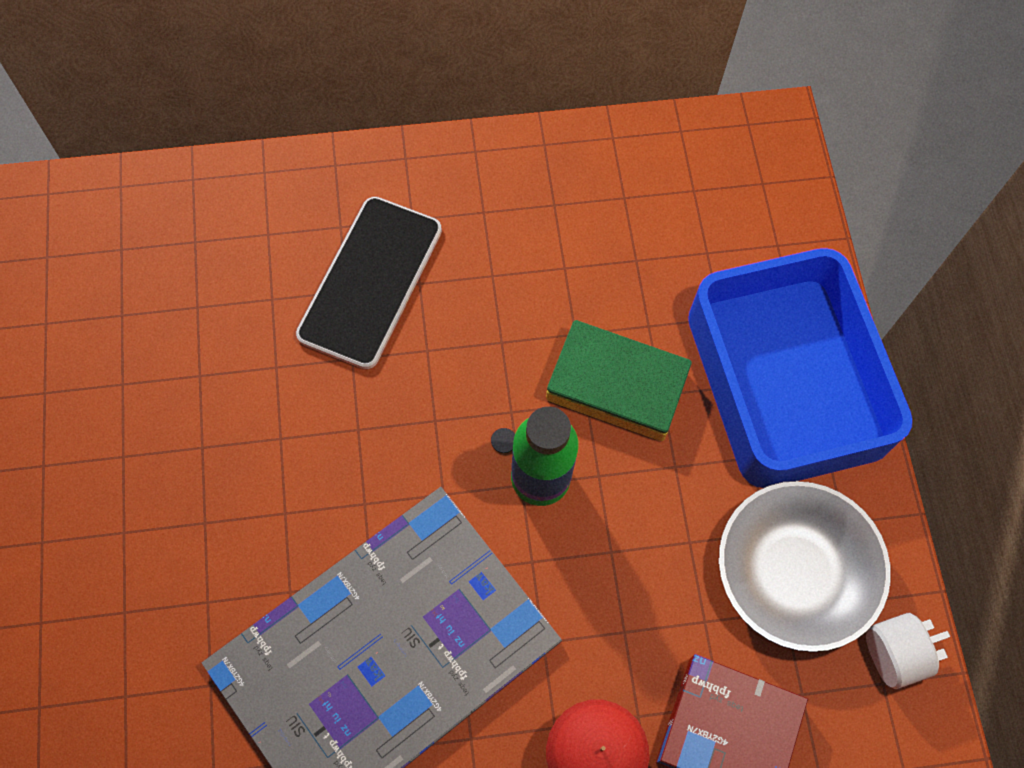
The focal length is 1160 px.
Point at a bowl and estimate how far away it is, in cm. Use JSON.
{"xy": [804, 566], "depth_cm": 86.1}
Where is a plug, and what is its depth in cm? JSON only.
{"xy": [904, 650], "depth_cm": 80.5}
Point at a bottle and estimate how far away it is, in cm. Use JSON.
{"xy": [544, 457], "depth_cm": 79.1}
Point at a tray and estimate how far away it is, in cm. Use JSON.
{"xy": [797, 368], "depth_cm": 92.0}
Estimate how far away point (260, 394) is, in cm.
90.5
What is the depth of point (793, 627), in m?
0.838
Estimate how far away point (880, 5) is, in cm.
219.4
